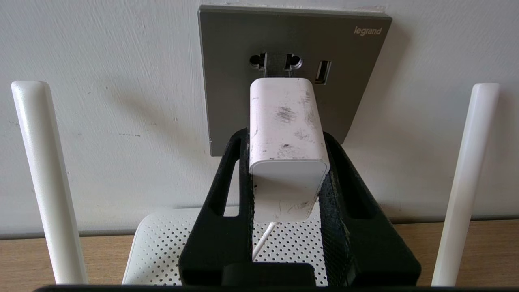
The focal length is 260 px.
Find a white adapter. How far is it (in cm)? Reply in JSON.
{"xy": [289, 162], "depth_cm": 9.6}
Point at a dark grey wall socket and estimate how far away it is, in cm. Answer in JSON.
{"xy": [334, 39], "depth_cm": 12.3}
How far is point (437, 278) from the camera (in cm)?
17.6
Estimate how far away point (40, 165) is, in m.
0.13
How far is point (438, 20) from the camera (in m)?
0.13
